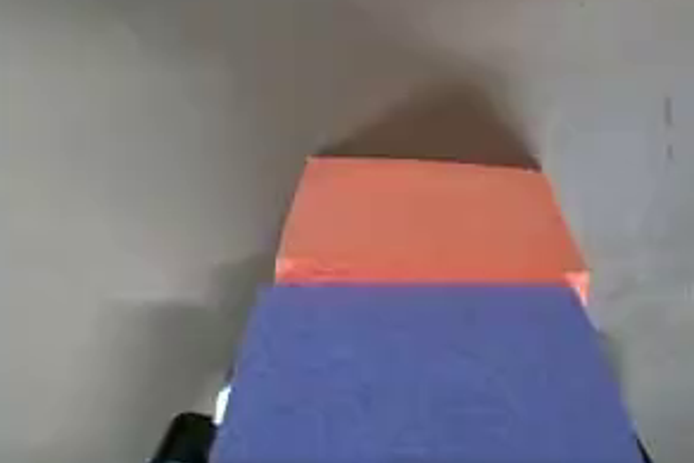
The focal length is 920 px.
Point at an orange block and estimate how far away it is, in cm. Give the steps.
Pixel: (371, 219)
Edges: (288, 217), (568, 234)
Size in the image = sqrt((568 - 288)^2 + (234 - 217)^2) = 281 px
Real size: about 6.1 cm
Distance = focal length * real size / size in the image = 920 * 6.1 / 281 = 20.0 cm
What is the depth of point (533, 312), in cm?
15.8
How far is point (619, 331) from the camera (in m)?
0.251
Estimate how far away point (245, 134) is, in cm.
22.7
